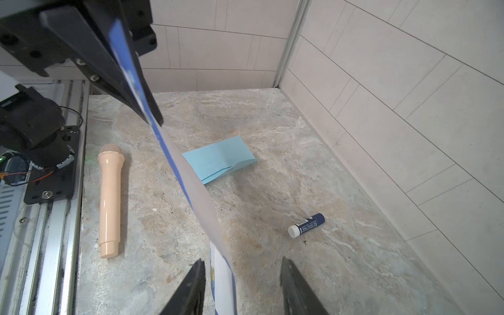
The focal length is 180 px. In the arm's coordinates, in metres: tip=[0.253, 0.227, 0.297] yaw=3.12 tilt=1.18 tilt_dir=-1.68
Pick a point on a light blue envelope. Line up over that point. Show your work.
Light blue envelope: pixel (226, 155)
Going straight down, the gripper lands at: (204, 313)
Gap right in the picture ≈ 0.017 m
Gap up in the picture ≈ 0.341 m
Picture right, in the arm's axes = (cos(yaw), sin(yaw)) = (cos(3.12), sin(3.12)) = (-1.000, 0.022)
Picture up, in the arm's axes = (-sin(yaw), cos(yaw)) = (-0.022, -1.000)
Move = gap right × picture right + gap up × picture up = 0.017 × (-1.000, 0.022) + 0.341 × (-0.022, -1.000) = (-0.025, -0.341) m
Goal = tip + move = (0.253, 0.227) + (-0.025, -0.341) = (0.228, -0.114) m
Distance to move = √((-0.025)² + (-0.341)²) = 0.342 m
Lined up before moving (within 0.02 m)? 0.342 ≥ 0.02, so no
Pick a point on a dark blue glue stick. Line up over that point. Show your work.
Dark blue glue stick: pixel (314, 221)
Going straight down, the gripper lands at: (204, 313)
Gap right in the picture ≈ 0.237 m
Gap up in the picture ≈ 0.163 m
Picture right, in the arm's axes = (cos(yaw), sin(yaw)) = (cos(3.12), sin(3.12)) = (-1.000, 0.022)
Picture up, in the arm's axes = (-sin(yaw), cos(yaw)) = (-0.022, -1.000)
Move = gap right × picture right + gap up × picture up = 0.237 × (-1.000, 0.022) + 0.163 × (-0.022, -1.000) = (-0.241, -0.158) m
Goal = tip + move = (0.253, 0.227) + (-0.241, -0.158) = (0.012, 0.069) m
Distance to move = √((-0.241)² + (-0.158)²) = 0.288 m
Lined up before moving (within 0.02 m)? 0.288 ≥ 0.02, so no
